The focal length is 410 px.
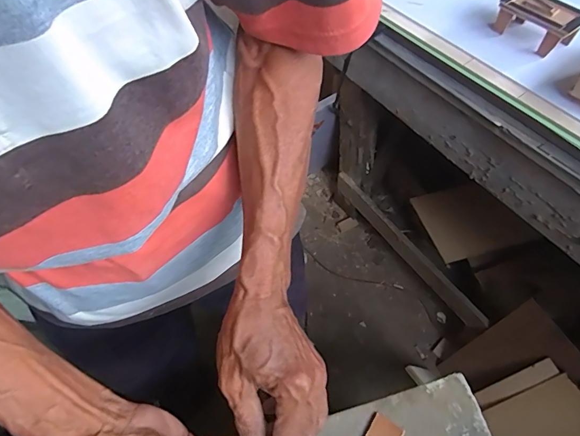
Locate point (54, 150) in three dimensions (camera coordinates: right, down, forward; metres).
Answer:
(-0.113, -0.033, 0.206)

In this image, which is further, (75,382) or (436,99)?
(436,99)

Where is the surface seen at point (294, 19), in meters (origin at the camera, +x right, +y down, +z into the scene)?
(0.004, -0.134, 0.277)

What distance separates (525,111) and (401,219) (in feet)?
2.58

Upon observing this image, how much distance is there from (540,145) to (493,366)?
59.8 cm

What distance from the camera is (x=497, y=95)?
57.4 centimetres

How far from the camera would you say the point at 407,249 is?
1087 millimetres

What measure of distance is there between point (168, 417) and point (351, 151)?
887 millimetres

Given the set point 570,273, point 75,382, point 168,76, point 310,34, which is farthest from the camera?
point 570,273

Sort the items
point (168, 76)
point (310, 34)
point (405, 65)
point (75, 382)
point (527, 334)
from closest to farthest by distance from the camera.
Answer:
1. point (168, 76)
2. point (310, 34)
3. point (75, 382)
4. point (405, 65)
5. point (527, 334)

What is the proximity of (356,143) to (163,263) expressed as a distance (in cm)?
79.3

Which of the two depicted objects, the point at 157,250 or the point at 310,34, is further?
the point at 157,250

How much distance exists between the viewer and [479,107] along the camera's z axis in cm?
59.3

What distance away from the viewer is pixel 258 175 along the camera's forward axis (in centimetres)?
33.0

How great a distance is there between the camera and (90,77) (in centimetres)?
18.7

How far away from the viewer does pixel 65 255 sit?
283 mm

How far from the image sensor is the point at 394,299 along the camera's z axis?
117.1 centimetres

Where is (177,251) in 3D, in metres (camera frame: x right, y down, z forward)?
(-0.099, 0.030, 0.374)

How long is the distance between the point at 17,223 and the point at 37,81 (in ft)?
0.31

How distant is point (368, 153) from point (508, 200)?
481 mm

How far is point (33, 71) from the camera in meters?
0.17

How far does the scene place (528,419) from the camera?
856 millimetres
